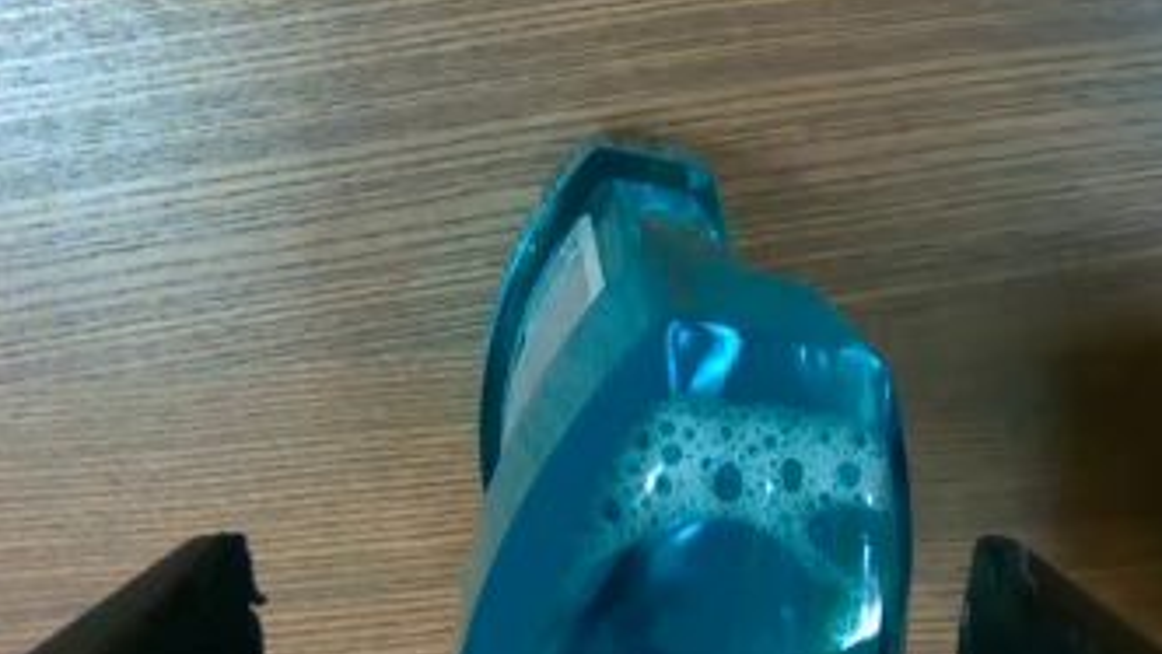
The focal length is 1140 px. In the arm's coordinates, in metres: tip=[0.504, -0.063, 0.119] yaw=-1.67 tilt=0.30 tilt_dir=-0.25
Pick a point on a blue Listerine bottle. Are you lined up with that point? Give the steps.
Blue Listerine bottle: pixel (687, 589)
Spot straight below the gripper: (602, 593)
Offset right in the picture ~ 0.007 m
Offset up in the picture ~ 0.004 m
Picture right, in the arm's axes = (cos(yaw), sin(yaw)) = (cos(-1.67), sin(-1.67)) = (-0.099, -0.995)
Picture up, in the arm's axes = (-sin(yaw), cos(yaw)) = (0.995, -0.099)
Move = offset right * picture right + offset up * picture up = 0.007 * (-0.099, -0.995) + 0.004 * (0.995, -0.099) = (0.003, -0.007) m
Target = tip + move = (0.504, -0.063) + (0.003, -0.007) = (0.507, -0.070) m
Distance to move = sqrt(0.003**2 + (-0.007)**2) = 0.008 m
Lined up (within 0.02 m)? 0.008 < 0.02, so yes
